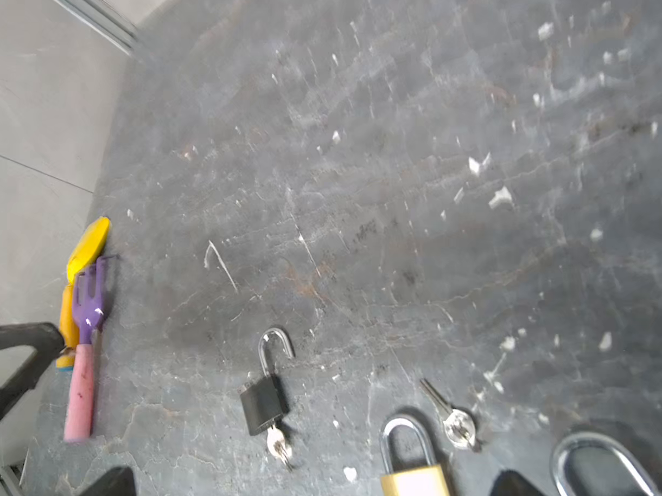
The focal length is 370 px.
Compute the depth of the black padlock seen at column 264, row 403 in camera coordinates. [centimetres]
24.2cm.
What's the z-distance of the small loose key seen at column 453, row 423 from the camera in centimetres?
Approximately 18.2cm.
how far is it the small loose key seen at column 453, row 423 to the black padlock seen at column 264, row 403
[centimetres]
Looks like 12.5cm.
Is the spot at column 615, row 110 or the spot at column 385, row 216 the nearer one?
Looks like the spot at column 615, row 110.
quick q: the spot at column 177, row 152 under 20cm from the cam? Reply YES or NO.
NO
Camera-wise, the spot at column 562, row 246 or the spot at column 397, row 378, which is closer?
Closer: the spot at column 562, row 246
